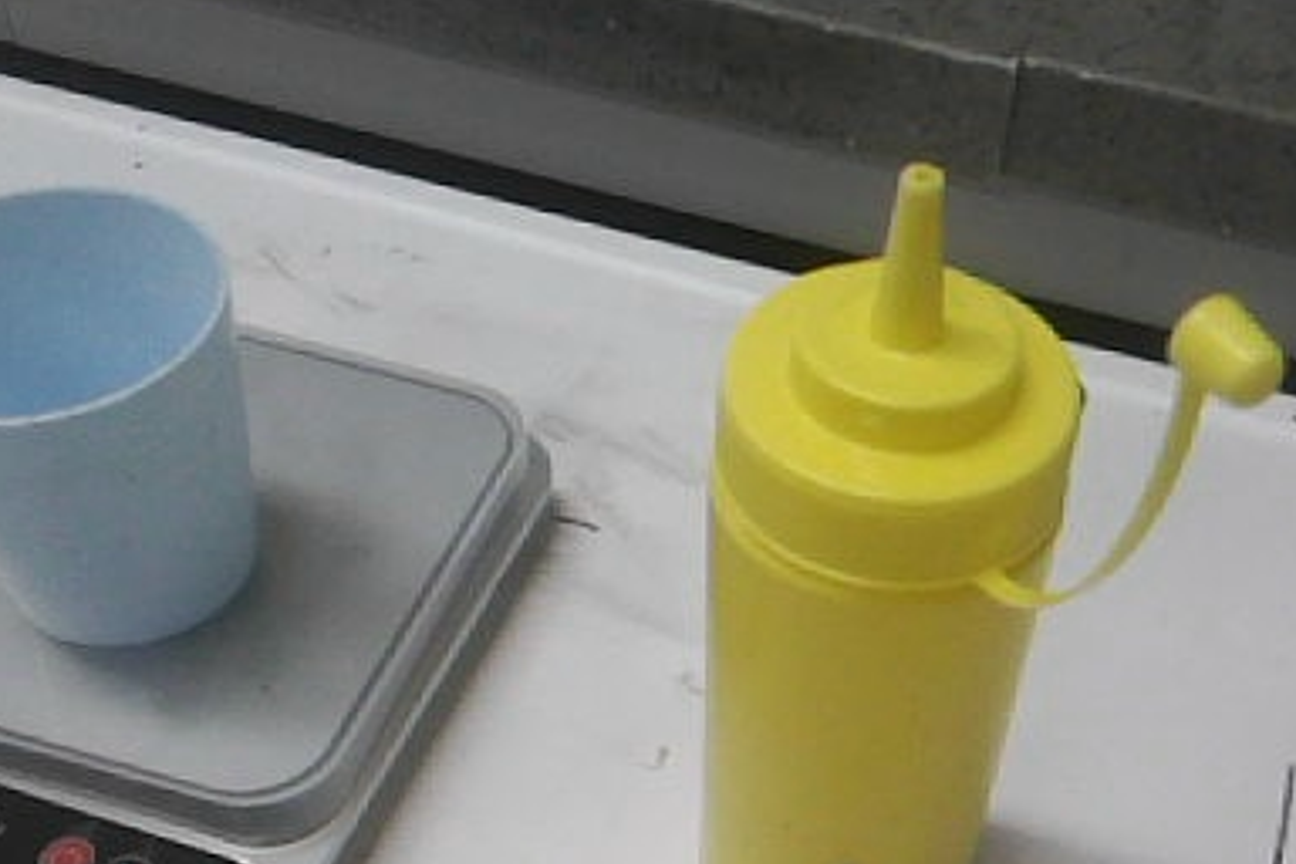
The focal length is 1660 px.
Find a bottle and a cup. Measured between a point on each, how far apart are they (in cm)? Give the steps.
Bottle: pixel (899, 420), depth ~ 25.2 cm
Cup: pixel (42, 339), depth ~ 36.5 cm
Difference in the image plane ~ 18.2 cm
Depth difference = 36.5 - 25.2 = 11.3 cm
Straight-line distance = sqrt(difference in the image plane**2 + depth difference**2) = sqrt(18.2**2 + 11.3**2) = 21.4 cm
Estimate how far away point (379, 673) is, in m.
0.384
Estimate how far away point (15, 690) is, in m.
0.376
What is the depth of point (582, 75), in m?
0.518
